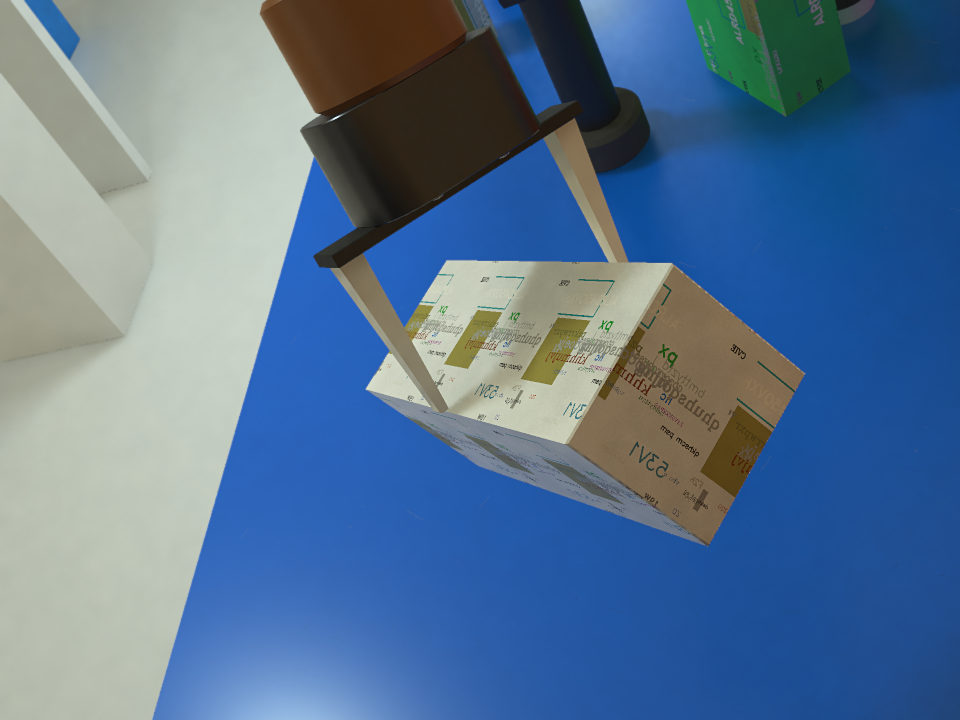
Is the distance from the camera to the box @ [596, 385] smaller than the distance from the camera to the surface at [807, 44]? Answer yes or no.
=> Yes.
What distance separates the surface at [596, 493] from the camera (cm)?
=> 51.9 cm.
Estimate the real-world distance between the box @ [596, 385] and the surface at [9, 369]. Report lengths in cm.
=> 244.9 cm.
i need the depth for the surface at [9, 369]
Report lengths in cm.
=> 268.4 cm.
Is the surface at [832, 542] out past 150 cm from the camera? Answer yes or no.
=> No.
